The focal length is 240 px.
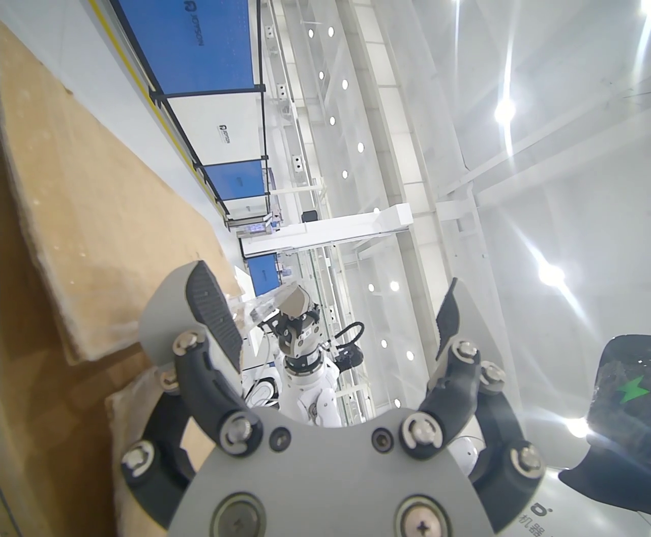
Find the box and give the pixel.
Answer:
[90,214]

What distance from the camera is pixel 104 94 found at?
1507mm

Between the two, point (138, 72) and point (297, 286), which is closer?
point (297, 286)

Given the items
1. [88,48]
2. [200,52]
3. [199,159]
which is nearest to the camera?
[88,48]

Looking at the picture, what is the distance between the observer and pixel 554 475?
32.1 centimetres

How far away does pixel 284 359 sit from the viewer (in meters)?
0.416

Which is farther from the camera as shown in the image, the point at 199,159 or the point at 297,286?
the point at 199,159

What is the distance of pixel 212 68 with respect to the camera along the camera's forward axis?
2206 millimetres

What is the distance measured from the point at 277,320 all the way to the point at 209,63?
2.860 m

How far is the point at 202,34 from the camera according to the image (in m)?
1.870

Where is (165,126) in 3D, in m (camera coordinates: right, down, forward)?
(-1.861, -1.564, 2.583)

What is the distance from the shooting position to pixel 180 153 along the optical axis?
3.059 metres

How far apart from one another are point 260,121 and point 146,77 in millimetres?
1254

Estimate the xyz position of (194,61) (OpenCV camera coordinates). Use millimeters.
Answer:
(-1261, -1879, 2082)

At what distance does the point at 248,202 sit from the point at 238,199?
35.6 cm

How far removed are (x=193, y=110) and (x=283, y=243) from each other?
15.180 feet

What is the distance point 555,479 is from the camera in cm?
31.1

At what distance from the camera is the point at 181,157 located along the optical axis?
308.0cm
